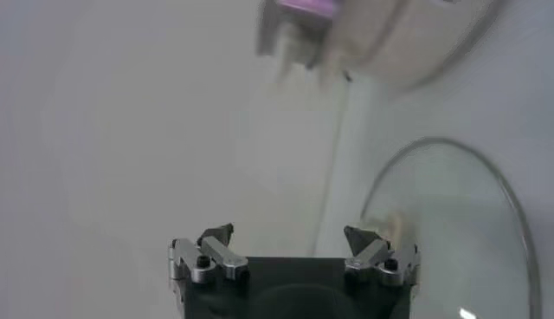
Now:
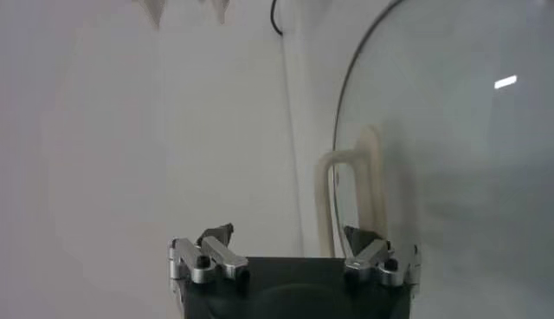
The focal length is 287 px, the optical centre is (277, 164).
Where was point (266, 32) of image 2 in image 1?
[333, 72]
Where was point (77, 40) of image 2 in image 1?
[182, 39]
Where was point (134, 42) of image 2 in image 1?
[225, 53]
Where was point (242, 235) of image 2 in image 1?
[268, 232]
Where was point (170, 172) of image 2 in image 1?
[225, 166]
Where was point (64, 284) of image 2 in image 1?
[123, 229]
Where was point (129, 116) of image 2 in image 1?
[206, 112]
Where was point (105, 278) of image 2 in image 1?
[154, 234]
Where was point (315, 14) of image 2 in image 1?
[381, 87]
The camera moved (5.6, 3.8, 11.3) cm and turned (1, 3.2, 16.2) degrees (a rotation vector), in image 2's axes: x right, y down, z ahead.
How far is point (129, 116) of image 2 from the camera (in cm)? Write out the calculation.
In image 1: (206, 112)
Lens distortion: small
With the camera's turn undone = (206, 112) rotated by (-1, -3.2, -16.2) degrees = (178, 141)
Shift in x = 178 - 129 = 49 px
Pixels from centre = 178 - 277 = -99 px
Depth = (focal length * move right - pixels from centre * move ahead) / shift = (287 * 5.6 - (-99) * 11.3) / 49 = (1607.2 - (-1118.7)) / 49 = 2725.9 / 49 = 55.6 cm
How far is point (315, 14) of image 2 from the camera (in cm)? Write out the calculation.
In image 1: (381, 87)
Lens distortion: small
With the camera's turn undone = (381, 87) rotated by (-1, -3.2, -16.2) degrees = (339, 70)
Shift in y = 70 - 14 = 56 px
Pixels from centre = 70 - 164 = -94 px
Depth = (focal length * move down - pixels from centre * move ahead) / shift = (287 * 3.8 - (-94) * 11.3) / 56 = (1090.6 - (-1062.2)) / 56 = 2152.8 / 56 = 38.4 cm
